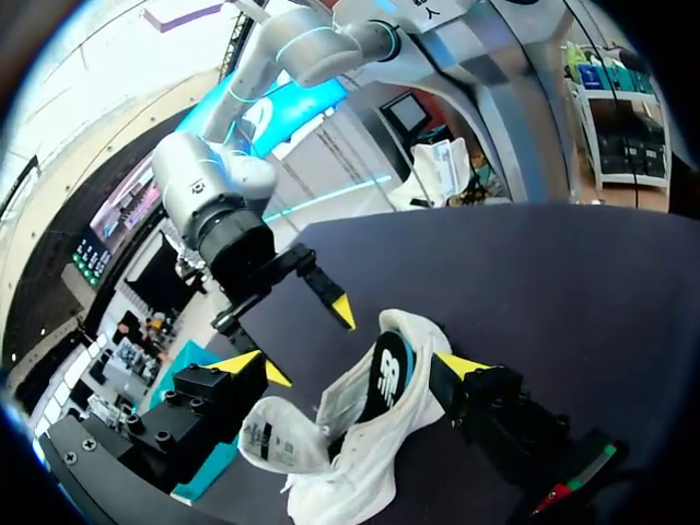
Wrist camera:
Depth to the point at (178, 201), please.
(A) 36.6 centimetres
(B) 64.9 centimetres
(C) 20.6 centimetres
C
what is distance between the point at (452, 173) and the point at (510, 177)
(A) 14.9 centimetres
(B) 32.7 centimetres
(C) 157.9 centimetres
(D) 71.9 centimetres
D
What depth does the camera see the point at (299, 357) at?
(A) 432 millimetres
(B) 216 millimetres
A
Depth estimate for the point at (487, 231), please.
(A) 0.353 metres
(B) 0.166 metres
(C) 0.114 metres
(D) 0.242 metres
A
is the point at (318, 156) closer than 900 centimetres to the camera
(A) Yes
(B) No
A
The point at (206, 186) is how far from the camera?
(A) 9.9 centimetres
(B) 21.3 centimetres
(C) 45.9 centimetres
B
